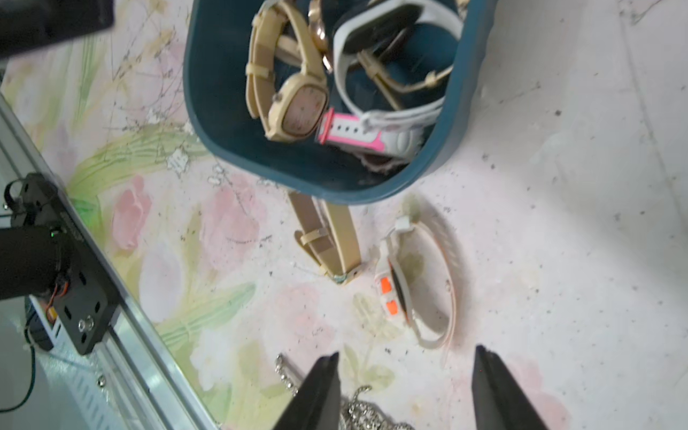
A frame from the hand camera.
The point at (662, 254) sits 144 mm from the camera.
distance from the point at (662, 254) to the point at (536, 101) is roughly 87 mm
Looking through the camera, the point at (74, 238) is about 412 mm away.
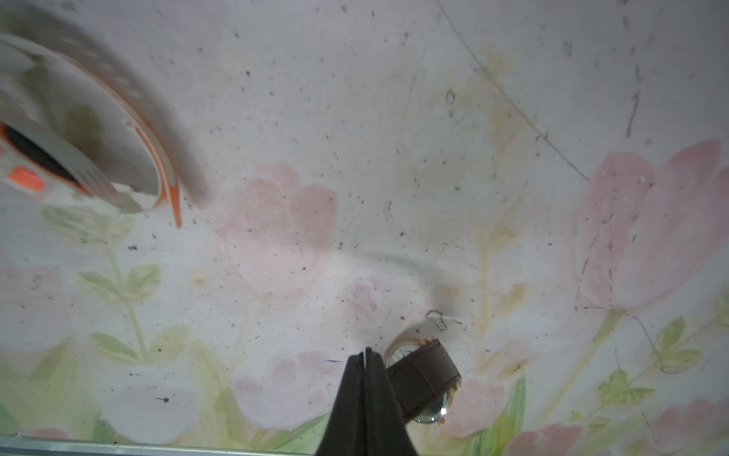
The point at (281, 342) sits 152 mm from the camera.
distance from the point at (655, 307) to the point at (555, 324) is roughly 68 mm
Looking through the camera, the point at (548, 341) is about 170 mm away.
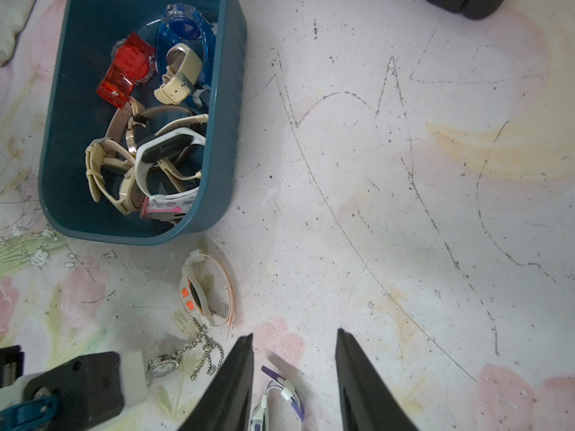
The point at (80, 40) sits 229 mm from the camera.
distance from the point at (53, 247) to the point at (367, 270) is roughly 353 mm
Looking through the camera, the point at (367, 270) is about 200 mm away.
